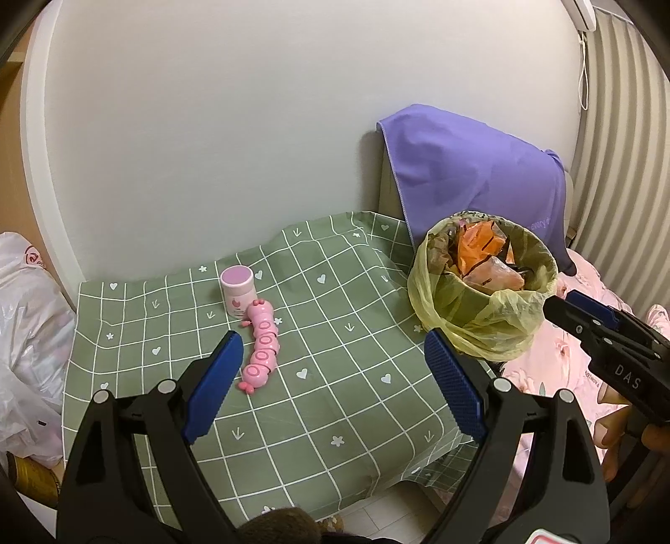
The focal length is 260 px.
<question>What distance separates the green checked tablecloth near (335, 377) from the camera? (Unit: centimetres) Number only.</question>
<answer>29.4</answer>
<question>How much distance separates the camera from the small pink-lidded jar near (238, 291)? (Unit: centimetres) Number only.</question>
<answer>33.3</answer>
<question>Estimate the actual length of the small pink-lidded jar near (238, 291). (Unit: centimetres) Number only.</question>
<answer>7.7</answer>
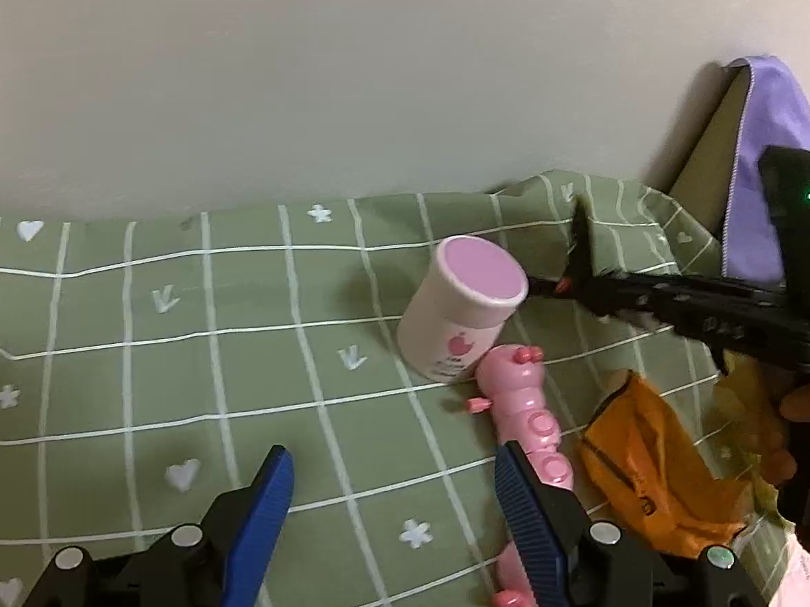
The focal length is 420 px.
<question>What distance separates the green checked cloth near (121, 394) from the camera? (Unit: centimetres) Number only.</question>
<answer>17.0</answer>
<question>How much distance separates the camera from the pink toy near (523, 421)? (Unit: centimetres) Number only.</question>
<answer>20.2</answer>
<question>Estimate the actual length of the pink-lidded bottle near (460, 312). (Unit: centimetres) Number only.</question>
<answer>8.1</answer>
